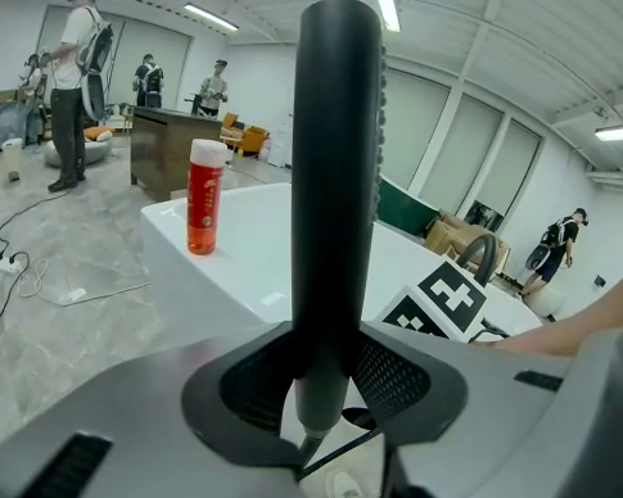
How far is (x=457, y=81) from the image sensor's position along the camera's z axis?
2.036m

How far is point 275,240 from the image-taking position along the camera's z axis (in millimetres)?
505

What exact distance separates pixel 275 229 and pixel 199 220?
25.3 cm

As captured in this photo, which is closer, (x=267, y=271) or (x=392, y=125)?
(x=267, y=271)

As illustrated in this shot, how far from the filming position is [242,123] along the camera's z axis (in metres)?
3.937

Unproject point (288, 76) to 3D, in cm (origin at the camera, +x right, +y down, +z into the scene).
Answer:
(-52.3, -354.0, 310.4)

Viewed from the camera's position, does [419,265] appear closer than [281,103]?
Yes

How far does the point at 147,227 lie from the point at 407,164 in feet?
12.004

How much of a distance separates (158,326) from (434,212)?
334.6cm

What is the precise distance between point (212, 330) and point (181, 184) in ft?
4.531

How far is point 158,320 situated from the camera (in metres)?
0.725

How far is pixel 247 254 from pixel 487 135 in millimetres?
4094

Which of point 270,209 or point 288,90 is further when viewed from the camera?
point 288,90

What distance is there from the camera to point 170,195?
1283 mm

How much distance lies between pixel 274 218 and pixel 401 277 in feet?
1.477

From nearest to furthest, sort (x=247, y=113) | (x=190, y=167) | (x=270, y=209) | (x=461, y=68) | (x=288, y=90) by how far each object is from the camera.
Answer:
(x=190, y=167), (x=270, y=209), (x=461, y=68), (x=288, y=90), (x=247, y=113)

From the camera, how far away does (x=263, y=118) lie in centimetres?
370.0

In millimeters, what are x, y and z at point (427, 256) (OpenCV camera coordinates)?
(508, 40, 781)

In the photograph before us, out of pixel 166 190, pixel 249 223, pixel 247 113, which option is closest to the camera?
pixel 249 223

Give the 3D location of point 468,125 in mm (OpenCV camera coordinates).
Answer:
(2666, -2054, 2323)

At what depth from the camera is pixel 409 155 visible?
2951 millimetres

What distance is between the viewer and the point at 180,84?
3253 millimetres

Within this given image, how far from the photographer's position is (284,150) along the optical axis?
143.53 inches
